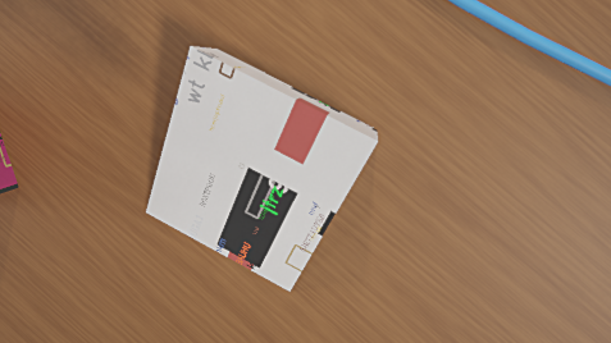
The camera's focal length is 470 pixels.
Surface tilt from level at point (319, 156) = 20°
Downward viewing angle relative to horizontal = 75°
